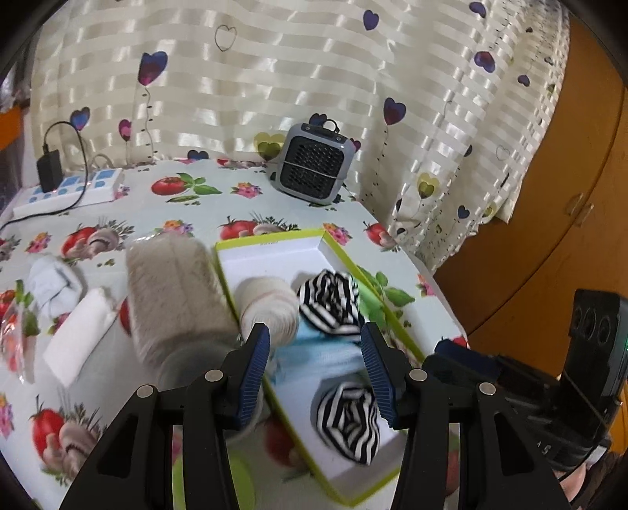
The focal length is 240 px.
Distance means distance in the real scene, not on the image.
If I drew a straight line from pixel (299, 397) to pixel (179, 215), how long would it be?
The actual distance between pixel (299, 397) and pixel (179, 215) is close to 287 millimeters.
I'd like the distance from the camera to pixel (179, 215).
Along the camera's viewing axis, pixel (179, 215) is 307 millimeters out.
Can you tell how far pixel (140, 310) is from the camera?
The camera sees pixel (140, 310) at a depth of 144 millimeters.
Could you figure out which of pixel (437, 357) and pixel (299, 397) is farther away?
Of pixel (437, 357) and pixel (299, 397), the one with the larger depth is pixel (299, 397).
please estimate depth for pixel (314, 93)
From the lens, pixel (314, 93) is about 400 millimeters away.
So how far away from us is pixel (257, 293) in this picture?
The range from the camera to pixel (257, 293) is 189 millimeters.
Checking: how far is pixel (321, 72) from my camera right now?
Along the camera's viewing axis, pixel (321, 72) is 365 millimeters out.
